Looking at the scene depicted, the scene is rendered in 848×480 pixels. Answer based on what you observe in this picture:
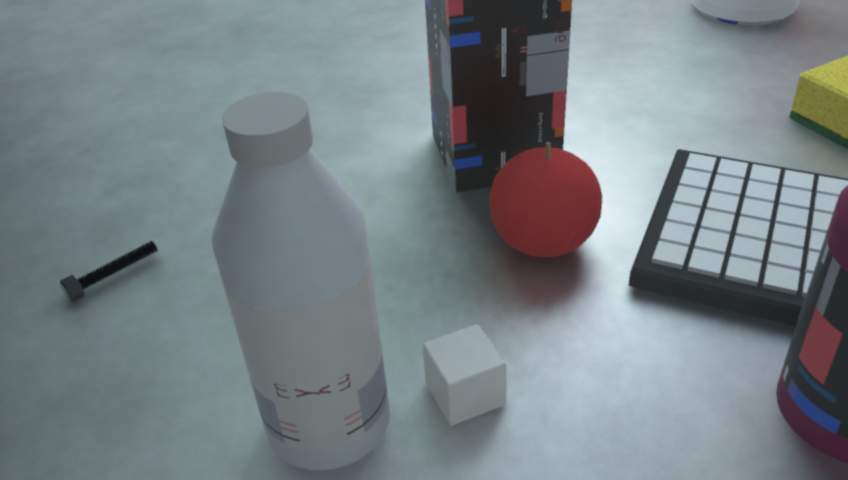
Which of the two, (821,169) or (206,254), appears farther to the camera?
(821,169)

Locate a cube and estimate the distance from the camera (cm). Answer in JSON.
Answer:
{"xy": [465, 374], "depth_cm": 36.3}

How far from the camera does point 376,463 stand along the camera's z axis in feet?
1.192

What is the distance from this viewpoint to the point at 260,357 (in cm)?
32.2

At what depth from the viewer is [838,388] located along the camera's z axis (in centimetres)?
33.1

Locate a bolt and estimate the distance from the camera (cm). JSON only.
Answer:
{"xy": [104, 271], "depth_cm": 46.8}

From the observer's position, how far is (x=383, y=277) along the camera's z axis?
0.462 metres

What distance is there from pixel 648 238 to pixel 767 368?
9.7 cm

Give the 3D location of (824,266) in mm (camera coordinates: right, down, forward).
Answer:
(160, 11, 322)

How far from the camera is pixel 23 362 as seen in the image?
426mm

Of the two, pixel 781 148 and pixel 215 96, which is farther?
pixel 215 96

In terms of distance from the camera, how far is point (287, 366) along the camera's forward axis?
1.048 ft

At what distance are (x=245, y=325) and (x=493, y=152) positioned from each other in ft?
0.795

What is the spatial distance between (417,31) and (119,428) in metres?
0.455

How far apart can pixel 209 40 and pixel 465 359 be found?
0.481 m

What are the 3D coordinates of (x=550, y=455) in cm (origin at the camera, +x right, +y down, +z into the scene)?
(5.7, 9.7, 36.1)

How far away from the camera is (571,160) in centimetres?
44.3

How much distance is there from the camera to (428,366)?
382 mm

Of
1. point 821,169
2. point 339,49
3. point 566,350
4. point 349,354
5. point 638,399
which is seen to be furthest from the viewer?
point 339,49
